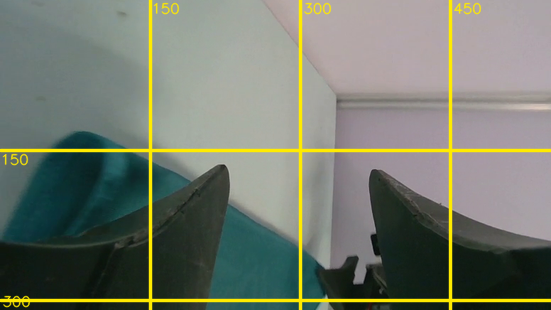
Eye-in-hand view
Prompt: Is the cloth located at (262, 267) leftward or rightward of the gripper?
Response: Left.

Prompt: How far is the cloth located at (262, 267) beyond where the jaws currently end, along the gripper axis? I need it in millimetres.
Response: 14 millimetres.

